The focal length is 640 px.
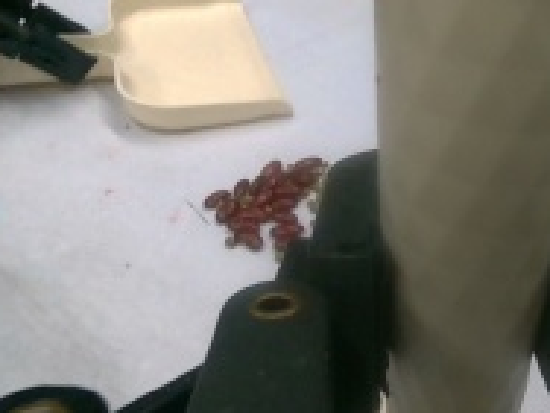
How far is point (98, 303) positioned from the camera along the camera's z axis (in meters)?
0.31

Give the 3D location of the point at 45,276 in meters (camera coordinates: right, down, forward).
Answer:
(-0.104, 0.032, 0.324)

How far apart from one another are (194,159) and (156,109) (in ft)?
0.13

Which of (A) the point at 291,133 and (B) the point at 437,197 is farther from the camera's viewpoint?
(A) the point at 291,133

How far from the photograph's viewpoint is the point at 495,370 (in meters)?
0.09

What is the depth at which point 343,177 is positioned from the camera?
3.82 inches

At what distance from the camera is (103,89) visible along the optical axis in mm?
451

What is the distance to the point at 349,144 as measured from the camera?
1.280 feet

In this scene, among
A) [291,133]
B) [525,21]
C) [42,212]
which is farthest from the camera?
[291,133]

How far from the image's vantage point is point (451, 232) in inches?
2.80

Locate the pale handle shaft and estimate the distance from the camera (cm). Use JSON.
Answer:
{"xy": [484, 130], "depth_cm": 6.2}

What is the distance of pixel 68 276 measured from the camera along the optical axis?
32.3 cm

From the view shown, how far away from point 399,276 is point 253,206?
0.888 feet

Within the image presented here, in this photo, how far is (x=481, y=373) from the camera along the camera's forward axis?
8.5 centimetres

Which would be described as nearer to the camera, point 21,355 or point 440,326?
point 440,326

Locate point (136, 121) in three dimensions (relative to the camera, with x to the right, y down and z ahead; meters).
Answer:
(-0.083, -0.053, 0.416)

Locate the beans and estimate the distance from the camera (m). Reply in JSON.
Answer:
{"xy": [261, 203], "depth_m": 0.351}

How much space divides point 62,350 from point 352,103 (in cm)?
23.4

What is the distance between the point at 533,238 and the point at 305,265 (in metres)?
0.03
